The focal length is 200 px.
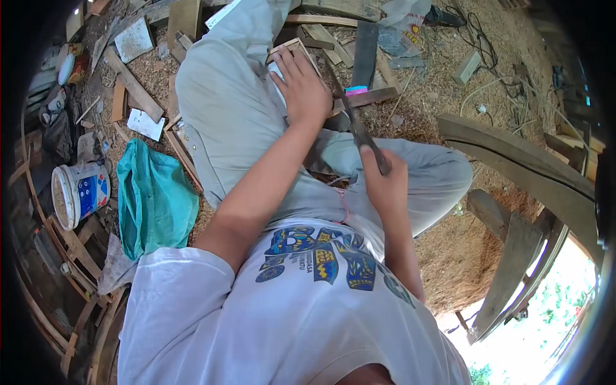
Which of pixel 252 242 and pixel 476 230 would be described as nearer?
pixel 252 242

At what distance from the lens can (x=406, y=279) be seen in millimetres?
300

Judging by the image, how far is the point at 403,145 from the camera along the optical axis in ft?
1.566

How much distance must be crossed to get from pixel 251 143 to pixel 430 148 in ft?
1.469

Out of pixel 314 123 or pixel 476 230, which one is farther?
pixel 476 230

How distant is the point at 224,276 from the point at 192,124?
247 mm

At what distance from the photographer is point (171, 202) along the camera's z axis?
0.591 m

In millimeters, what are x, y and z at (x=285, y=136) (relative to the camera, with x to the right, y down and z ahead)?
(-45, -108, 334)

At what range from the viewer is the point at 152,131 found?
0.529 m

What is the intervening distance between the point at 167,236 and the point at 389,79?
3.181 feet

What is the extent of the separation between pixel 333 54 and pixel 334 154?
1.112ft

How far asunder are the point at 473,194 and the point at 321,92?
885mm

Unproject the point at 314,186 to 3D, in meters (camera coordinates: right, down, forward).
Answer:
(0.006, -0.025, 0.409)

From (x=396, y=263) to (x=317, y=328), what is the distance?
21.9 centimetres

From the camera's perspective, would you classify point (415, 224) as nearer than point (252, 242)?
No

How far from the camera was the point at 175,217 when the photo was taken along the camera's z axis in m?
0.611

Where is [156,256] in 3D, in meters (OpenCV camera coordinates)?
(-0.185, 0.069, 0.174)

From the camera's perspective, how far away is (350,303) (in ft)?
0.592

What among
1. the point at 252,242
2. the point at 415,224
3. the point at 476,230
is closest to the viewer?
the point at 252,242

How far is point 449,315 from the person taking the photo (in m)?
1.538

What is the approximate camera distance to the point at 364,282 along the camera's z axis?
22.3 cm

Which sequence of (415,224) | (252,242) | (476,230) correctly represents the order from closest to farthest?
1. (252,242)
2. (415,224)
3. (476,230)

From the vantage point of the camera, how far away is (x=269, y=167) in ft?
0.982
